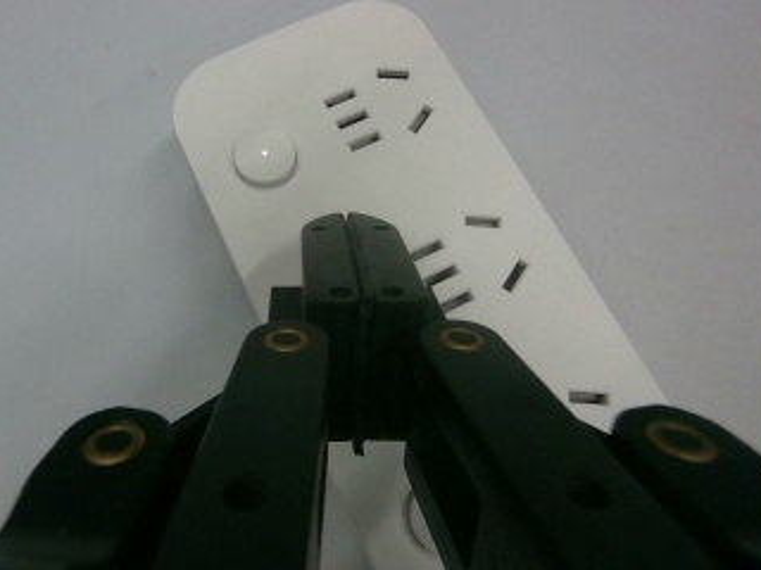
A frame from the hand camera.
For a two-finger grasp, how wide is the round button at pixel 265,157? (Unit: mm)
14

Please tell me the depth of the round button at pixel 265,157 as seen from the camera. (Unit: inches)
4.6

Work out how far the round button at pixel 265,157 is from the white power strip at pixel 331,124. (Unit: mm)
18

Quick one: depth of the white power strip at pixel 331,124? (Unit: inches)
4.7

